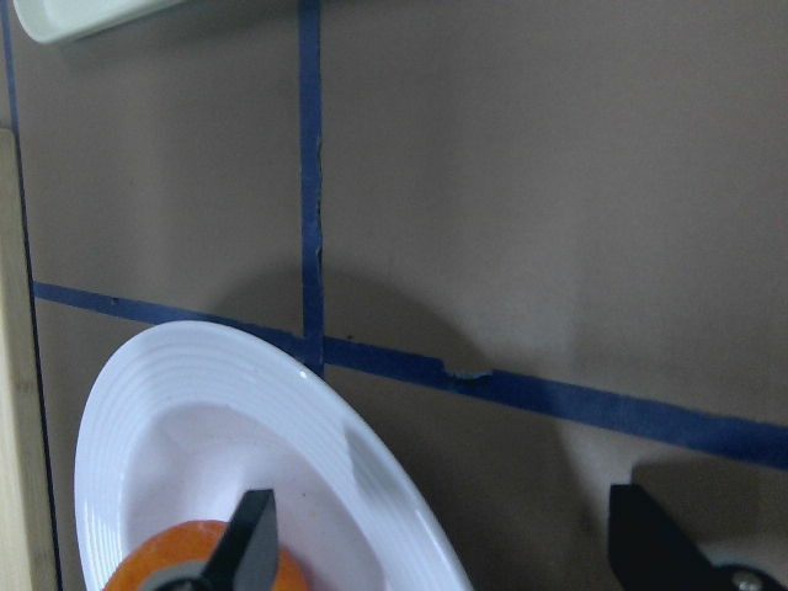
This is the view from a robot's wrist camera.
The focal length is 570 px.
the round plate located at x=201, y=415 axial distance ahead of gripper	4.7 cm
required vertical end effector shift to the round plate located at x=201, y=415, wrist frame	Up by 1.1 cm
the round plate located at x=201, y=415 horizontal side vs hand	Left
